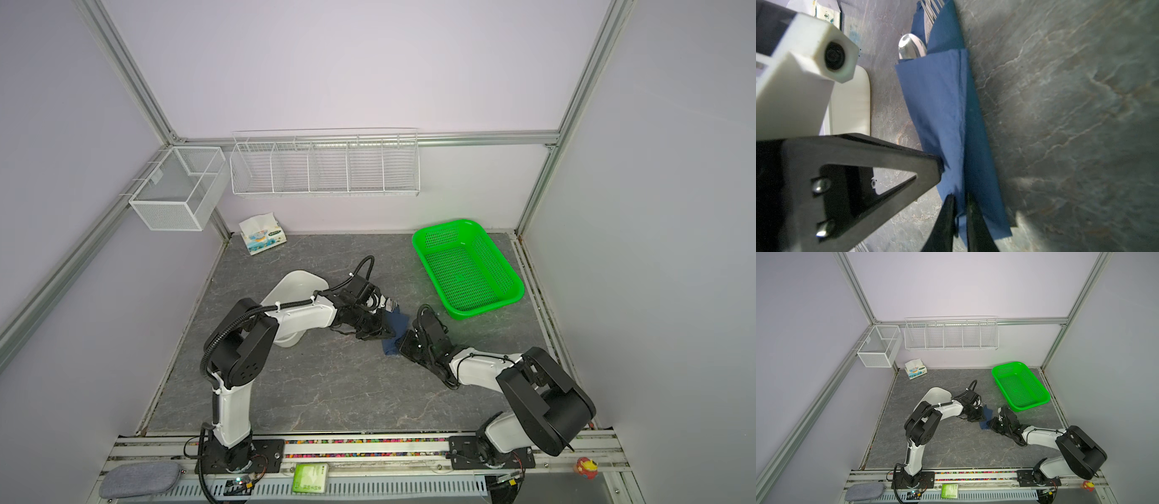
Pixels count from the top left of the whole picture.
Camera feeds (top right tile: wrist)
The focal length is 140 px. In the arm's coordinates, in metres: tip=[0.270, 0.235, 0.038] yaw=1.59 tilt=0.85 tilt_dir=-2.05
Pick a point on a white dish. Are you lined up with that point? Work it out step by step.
White dish: at (852, 104)
Going straight down, the gripper lands at: (958, 202)
Offset right in the picture ≈ -0.261 m
Offset up in the picture ≈ 0.063 m
Picture right, in the arm's axes = (cos(yaw), sin(yaw)) = (cos(1.59), sin(1.59)) = (-0.019, 1.000)
Picture up, in the arm's axes = (-sin(yaw), cos(yaw)) = (-1.000, -0.019)
Move = offset right × picture right + offset up × picture up = -0.261 × (-0.019, 1.000) + 0.063 × (-1.000, -0.019) = (-0.058, -0.262) m
Goal = tip + move = (0.270, 0.235) + (-0.058, -0.262) = (0.212, -0.027) m
Distance to move = √((-0.058)² + (-0.262)²) = 0.268 m
Lined up (within 0.02 m)? 0.268 ≥ 0.02, so no
